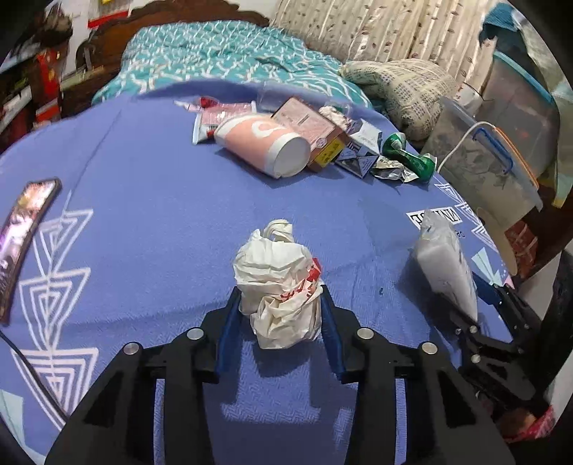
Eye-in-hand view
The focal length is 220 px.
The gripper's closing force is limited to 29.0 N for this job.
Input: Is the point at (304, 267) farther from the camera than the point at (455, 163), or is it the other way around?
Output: The point at (455, 163)
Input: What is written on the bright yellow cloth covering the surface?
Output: The cloth is blue, not yellow, and no writing is visible on it.
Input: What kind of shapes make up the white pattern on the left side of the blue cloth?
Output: Triangles
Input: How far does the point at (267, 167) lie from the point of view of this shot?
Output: Roughly 20.1 centimetres
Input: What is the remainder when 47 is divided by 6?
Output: The remainder is 5.
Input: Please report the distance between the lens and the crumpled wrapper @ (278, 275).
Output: Roughly 10.1 centimetres
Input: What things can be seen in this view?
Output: Crumpled plastic, a pink cylinder, small packets, a phone, a cushion, plastic tubs, curtains and black grippers.
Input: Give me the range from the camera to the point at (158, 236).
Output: Roughly 14.8 centimetres
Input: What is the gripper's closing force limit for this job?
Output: The closing force limit is 29.0 N.
